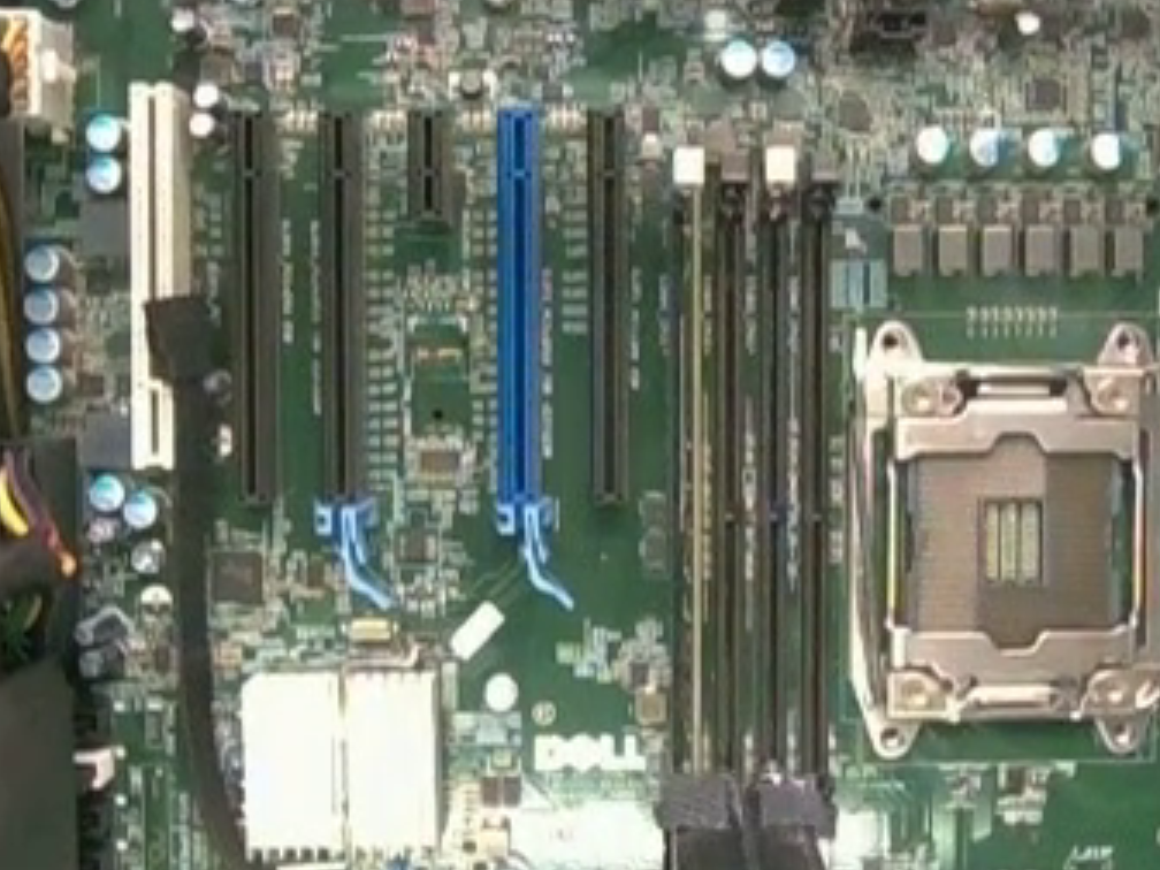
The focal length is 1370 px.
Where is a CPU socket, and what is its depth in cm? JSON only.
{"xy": [1002, 481], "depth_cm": 32.0}
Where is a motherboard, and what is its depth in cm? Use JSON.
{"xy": [837, 374], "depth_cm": 32.1}
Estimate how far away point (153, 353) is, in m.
0.294
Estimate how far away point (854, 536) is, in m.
0.322
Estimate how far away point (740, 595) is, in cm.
32.0
